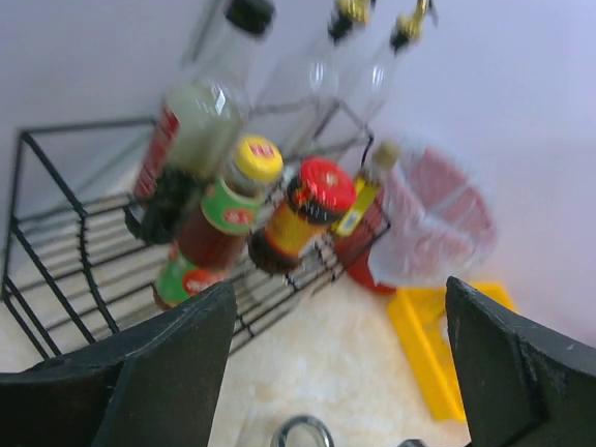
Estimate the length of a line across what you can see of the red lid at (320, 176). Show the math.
Physical span ≈ 6.4 cm
Opposite edges: (304, 160), (350, 206)
Apparent span = √((350 - 304)² + (206 - 160)²) = 65 px
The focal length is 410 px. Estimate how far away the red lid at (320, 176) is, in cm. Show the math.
Depth = focal length × physical span / apparent span = 410 × 6.4 / 65 = 40.4 cm
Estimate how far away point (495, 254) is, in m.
0.923
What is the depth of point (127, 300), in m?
0.501
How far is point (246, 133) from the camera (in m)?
0.446
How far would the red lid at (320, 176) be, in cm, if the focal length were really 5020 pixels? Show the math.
Depth = focal length × physical span / apparent span = 5020 × 6.4 / 65 = 494.3 cm
